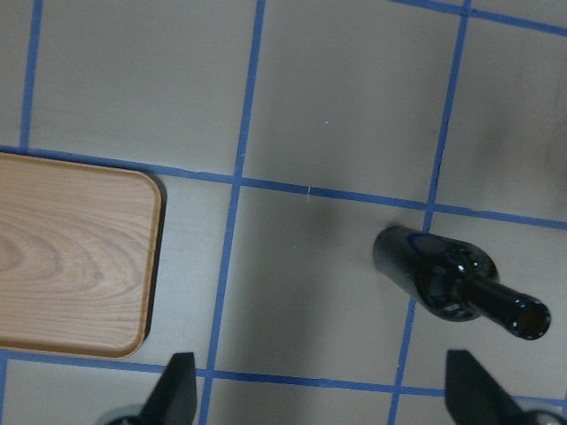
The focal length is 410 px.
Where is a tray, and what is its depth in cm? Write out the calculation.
Location: (81, 225)
Opposite edges: (65, 352), (83, 165)
Size in pixels = √((83 − 65)² + (352 − 165)²) = 188 px
Physical size ≈ 22.5 cm
Distance = focal length × physical size / size in pixels = 410 × 22.5 / 188 = 49.1 cm
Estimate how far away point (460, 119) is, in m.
0.507
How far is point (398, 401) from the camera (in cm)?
53.4
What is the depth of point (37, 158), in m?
0.454
